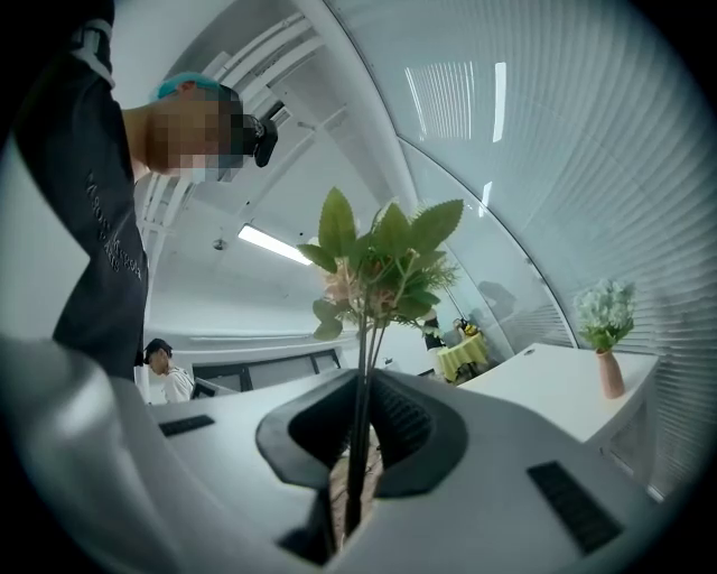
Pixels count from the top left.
> Estimate depth: pixel x=328, y=181. A rough figure will do. Tell me briefly.
In this image, the depth of pixel x=328, y=181 is roughly 2.1 m.
> quick q: pixel x=304, y=360 farther from cam than pixel x=315, y=175?
yes
> How far does pixel x=393, y=357 lie from the point of view of this shot? A rough figure will do. Tell me briefly.
The camera is separated from pixel x=393, y=357 by 4.5 m.
> Need depth of pixel x=230, y=238 from the camera. A rough figure will do. Tell me briefly.
The distance from the camera to pixel x=230, y=238 is 2.0 m.
> Which has more distance from the camera: pixel x=324, y=193 or pixel x=391, y=344? Tell me briefly.
When pixel x=391, y=344 and pixel x=324, y=193 are compared by camera distance, the farther is pixel x=391, y=344.
> Pixel x=304, y=360 to pixel x=328, y=181, how far? A rough figure will do. Tell me briefly.
Pixel x=304, y=360 and pixel x=328, y=181 sit about 3.5 m from each other.
